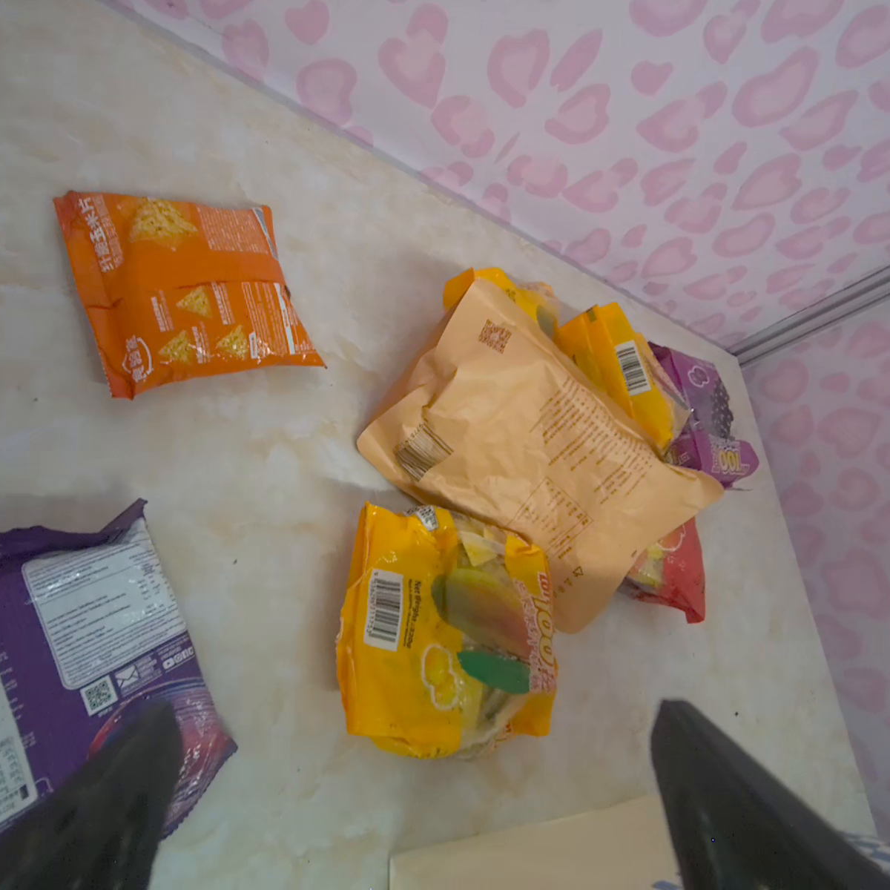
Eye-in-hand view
If the gripper drifted off the yellow packet near (598,338) and ended up over the orange snack, which way did it drift, left or right?
[A] right
[B] left
B
If the gripper shifted slightly right, as seen from its camera, would its distance to the yellow packet near (598,338) become smaller or larger?
[A] smaller
[B] larger
A
If I draw an arrow from the gripper to the orange snack, does it point right or left?
[A] right
[B] left
B
Moving at the same steady speed straight from the camera, which could the gripper reach first, the yellow packet near (598,338) or the orange snack?
[A] the orange snack
[B] the yellow packet
A
Were the two exactly the same model, which would appear tinier in this gripper's view, the yellow packet near (598,338) or the orange snack?
[A] the orange snack
[B] the yellow packet
B
